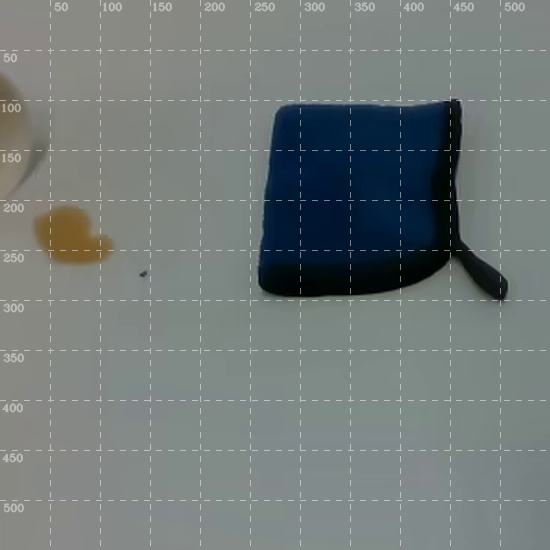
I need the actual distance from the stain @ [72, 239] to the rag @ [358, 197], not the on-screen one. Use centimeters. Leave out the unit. 16.0
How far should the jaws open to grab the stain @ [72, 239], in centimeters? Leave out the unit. 3.1
